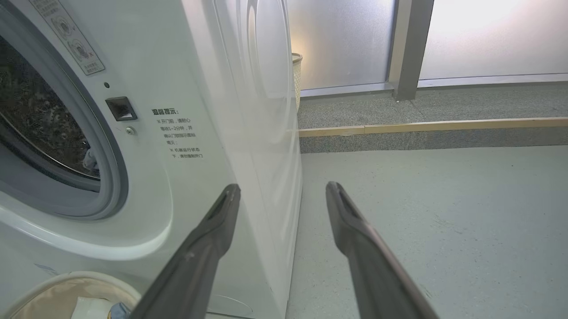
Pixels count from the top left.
Calculate the distance from the spot at pixel (207, 68) to the spot at pixel (399, 221). Answer in mm. Answer in a sentence. The spot at pixel (399, 221) lies at a distance from the spot at pixel (207, 68) of about 670 millimeters.
Determine whether the spot at pixel (257, 37) is positioned at a distance of less than 500 millimeters from the camera. yes
What's the camera's distance to the spot at pixel (45, 204) in mm? Answer in a sentence. The range from the camera to the spot at pixel (45, 204) is 340 millimeters.
